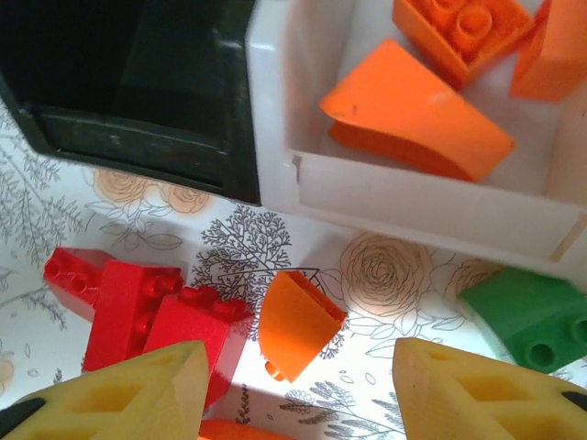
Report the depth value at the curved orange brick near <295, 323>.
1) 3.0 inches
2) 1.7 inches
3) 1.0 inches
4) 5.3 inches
4
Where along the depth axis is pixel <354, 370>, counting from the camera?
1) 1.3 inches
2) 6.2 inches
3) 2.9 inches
2
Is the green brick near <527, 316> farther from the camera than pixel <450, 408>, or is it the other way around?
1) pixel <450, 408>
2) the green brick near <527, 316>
2
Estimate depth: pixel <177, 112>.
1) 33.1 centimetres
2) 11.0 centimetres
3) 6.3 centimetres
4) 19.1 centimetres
4
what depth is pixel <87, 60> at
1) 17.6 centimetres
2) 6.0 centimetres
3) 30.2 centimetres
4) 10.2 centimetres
1
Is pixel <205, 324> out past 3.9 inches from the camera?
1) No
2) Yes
2
